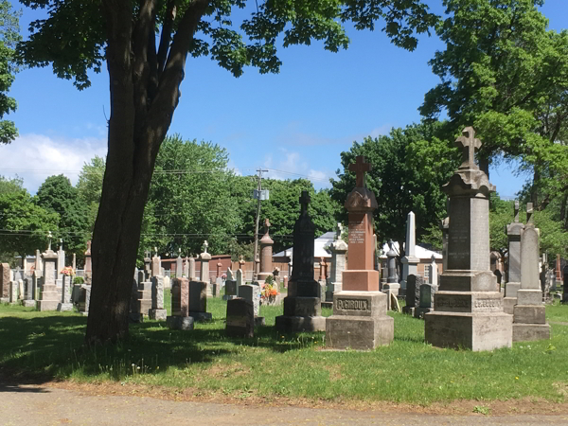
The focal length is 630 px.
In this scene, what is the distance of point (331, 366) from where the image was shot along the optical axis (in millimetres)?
9156

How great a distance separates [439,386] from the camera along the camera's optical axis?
778 centimetres

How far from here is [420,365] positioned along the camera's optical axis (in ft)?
29.5

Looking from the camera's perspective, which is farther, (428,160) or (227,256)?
(227,256)

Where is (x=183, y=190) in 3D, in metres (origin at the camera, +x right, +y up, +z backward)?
(-9.35, 2.06, -58.53)

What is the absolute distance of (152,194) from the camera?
59.4 meters

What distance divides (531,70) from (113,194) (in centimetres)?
2402

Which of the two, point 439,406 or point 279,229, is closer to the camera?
point 439,406

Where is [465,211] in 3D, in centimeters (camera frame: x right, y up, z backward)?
(328, 3, -1142)

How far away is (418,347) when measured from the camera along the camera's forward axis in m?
10.7

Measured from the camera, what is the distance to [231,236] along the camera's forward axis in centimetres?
6519

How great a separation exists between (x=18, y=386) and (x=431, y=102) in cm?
2685

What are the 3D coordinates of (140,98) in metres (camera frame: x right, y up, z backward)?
(-2.37, 1.89, -10.45)

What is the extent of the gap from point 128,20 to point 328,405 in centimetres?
661

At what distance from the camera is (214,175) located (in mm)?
60625

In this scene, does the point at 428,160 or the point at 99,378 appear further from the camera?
the point at 428,160

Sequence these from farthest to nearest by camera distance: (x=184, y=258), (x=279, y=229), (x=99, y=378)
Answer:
(x=279, y=229) > (x=184, y=258) > (x=99, y=378)

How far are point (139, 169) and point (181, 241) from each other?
5205cm

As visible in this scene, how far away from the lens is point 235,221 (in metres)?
62.3

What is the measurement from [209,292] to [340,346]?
21818mm

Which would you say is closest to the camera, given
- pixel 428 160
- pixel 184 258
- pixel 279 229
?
pixel 428 160

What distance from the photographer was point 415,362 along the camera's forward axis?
9.28 meters

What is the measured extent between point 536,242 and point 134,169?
9002 millimetres
